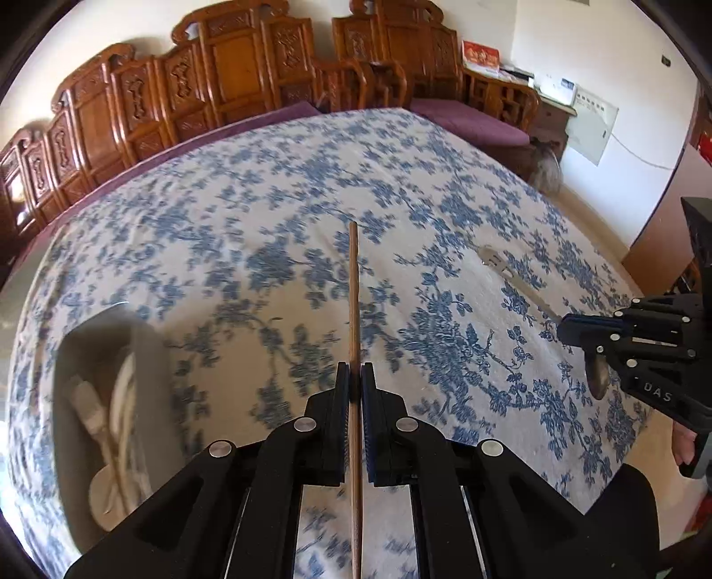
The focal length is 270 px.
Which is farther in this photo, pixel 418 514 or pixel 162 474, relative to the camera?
pixel 162 474

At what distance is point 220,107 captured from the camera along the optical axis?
0.843 meters

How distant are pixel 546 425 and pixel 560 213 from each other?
1.117ft

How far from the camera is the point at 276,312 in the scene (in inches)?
8.85

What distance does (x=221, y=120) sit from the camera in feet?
2.908

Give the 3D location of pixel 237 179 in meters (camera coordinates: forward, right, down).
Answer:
(0.365, -0.182, -0.191)

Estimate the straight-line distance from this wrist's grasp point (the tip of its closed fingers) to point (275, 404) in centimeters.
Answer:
8.4

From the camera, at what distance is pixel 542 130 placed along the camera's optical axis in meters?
0.983

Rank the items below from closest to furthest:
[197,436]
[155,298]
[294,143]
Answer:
[197,436] < [155,298] < [294,143]

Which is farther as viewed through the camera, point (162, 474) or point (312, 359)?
point (312, 359)

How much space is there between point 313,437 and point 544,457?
0.618ft

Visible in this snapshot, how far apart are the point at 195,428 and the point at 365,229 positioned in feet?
0.814

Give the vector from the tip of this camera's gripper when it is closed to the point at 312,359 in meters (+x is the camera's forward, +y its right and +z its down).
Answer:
(0.070, -0.032, 0.008)

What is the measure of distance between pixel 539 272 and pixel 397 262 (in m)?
0.164

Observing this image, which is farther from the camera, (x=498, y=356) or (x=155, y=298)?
(x=155, y=298)

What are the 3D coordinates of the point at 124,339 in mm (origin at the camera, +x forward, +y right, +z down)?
(189, -218, 35)

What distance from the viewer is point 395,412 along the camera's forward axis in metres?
0.087

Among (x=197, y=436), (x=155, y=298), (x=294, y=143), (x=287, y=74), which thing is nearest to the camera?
(x=197, y=436)

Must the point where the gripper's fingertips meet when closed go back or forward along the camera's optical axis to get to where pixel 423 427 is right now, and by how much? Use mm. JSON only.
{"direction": "back", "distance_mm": 54}

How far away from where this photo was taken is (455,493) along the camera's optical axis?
0.166ft

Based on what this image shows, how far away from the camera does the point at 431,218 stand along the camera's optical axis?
0.976ft

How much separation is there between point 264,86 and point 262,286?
3.753 feet

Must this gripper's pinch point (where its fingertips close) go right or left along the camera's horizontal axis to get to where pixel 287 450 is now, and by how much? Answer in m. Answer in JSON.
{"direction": "left", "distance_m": 0.019}

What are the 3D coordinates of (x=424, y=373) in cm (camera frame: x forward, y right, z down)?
(19.4, 5.1, 5.2)

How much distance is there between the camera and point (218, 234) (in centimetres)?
28.7

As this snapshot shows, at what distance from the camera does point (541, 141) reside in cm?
104.7

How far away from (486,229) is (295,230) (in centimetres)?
22.1
